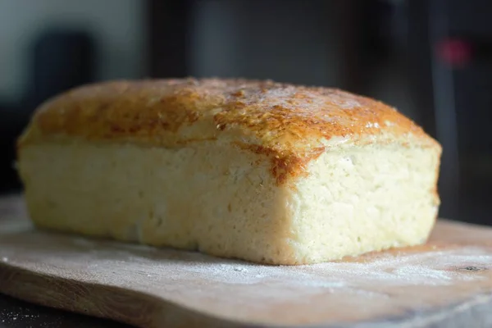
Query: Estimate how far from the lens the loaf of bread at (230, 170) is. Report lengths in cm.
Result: ~55.9 centimetres
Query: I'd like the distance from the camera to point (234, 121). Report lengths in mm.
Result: ~551 millimetres
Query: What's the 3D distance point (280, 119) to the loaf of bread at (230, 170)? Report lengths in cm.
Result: ~4.3 centimetres
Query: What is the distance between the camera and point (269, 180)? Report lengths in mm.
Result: ~538 millimetres
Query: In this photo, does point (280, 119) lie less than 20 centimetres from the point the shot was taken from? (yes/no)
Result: No
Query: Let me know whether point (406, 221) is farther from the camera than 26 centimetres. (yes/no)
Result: Yes
